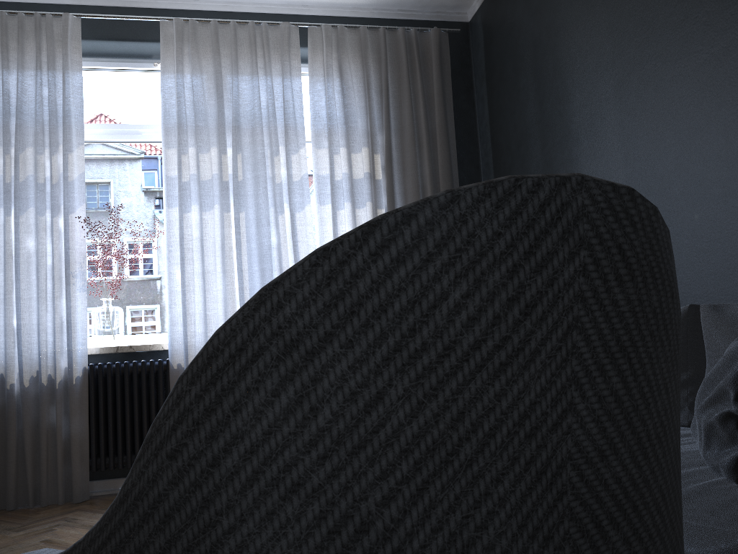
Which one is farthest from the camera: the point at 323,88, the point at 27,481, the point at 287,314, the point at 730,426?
the point at 323,88

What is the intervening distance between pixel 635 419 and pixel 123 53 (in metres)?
4.38

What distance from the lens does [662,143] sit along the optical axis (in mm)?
2532

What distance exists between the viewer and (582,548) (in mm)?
399

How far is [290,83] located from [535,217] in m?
3.81

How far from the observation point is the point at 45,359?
3.48 m

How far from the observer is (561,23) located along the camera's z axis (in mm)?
3251

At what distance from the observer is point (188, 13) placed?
4.07 m

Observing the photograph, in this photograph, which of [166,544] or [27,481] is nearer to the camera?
[166,544]

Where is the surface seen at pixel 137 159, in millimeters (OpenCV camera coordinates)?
(-1492, -820, 4115)

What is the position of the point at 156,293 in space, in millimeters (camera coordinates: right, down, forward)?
(-1349, 43, 4047)

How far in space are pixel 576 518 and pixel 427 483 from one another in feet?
0.35

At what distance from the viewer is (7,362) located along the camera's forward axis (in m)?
3.44

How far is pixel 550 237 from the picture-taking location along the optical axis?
370 millimetres

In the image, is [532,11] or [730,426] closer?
[730,426]

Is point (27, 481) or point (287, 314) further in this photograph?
point (27, 481)

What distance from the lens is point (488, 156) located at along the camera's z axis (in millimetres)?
4227

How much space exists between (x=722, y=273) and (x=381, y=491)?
2268 mm

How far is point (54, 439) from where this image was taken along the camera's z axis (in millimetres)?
3472

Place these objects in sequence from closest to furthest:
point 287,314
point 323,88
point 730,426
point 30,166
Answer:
point 287,314 → point 730,426 → point 30,166 → point 323,88

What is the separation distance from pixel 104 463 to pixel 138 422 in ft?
0.91

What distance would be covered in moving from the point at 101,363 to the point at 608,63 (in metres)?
3.04

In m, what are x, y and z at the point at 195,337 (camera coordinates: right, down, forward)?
(-1.00, 0.29, 3.68)
